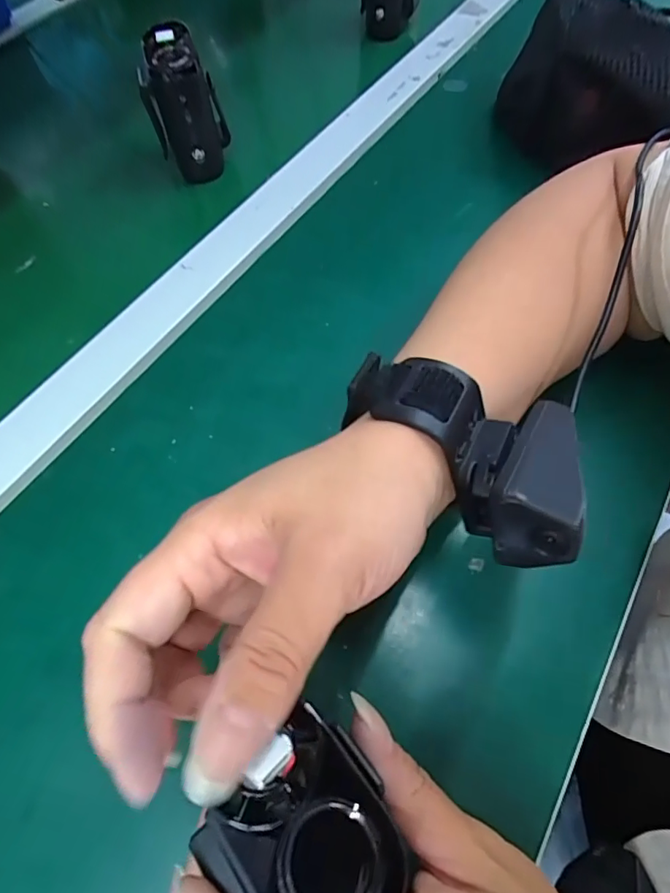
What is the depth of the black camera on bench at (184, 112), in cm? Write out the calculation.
Endpoints: (152, 25), (215, 180)
Real span: about 12.9 cm
Span in the image = sqrt((215 - 152)^2 + (180 - 25)^2) = 167 px
Focal length: about 500 px
Depth = focal length * real span / span in the image = 500 * 12.9 / 167 = 38.6 cm
